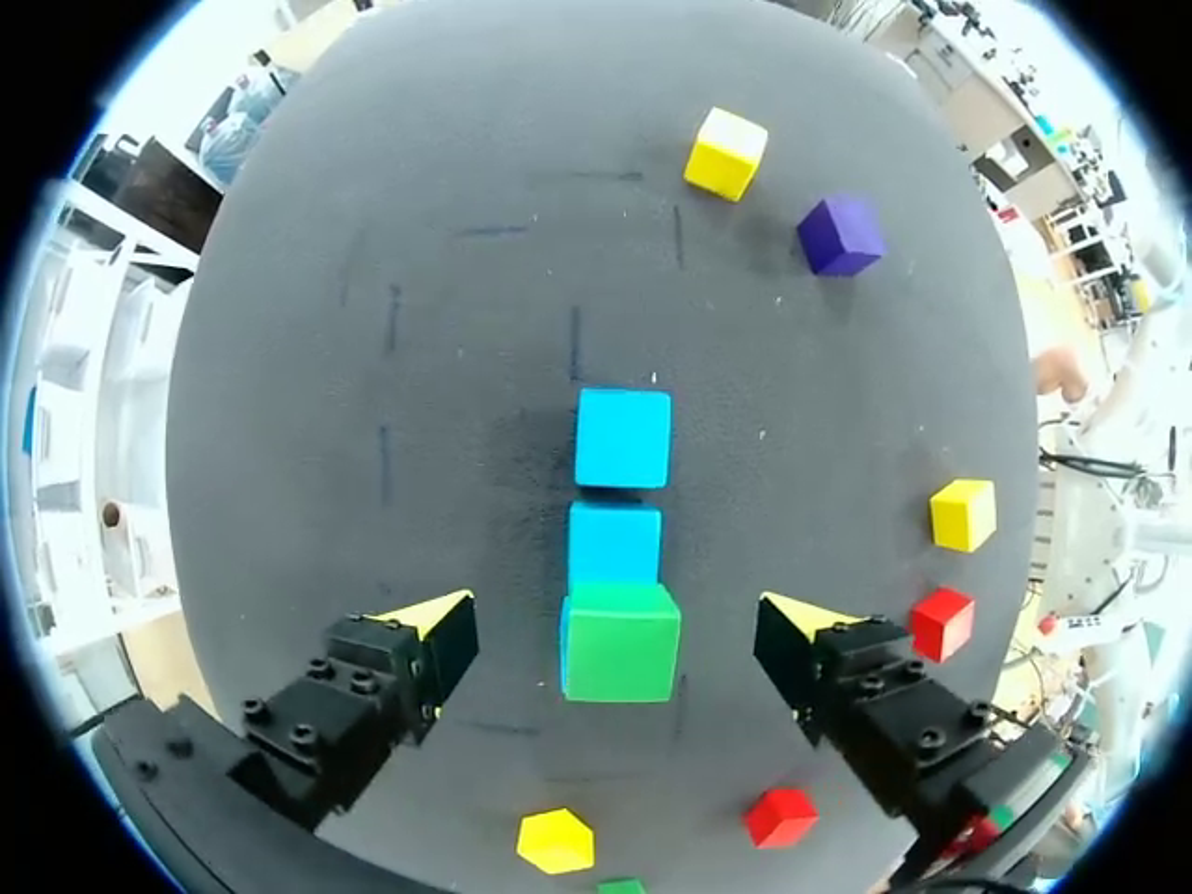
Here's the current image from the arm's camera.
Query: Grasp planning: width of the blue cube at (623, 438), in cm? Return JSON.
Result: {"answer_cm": 3.0}
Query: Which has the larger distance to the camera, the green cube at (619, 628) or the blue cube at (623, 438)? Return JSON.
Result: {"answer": "blue cube"}
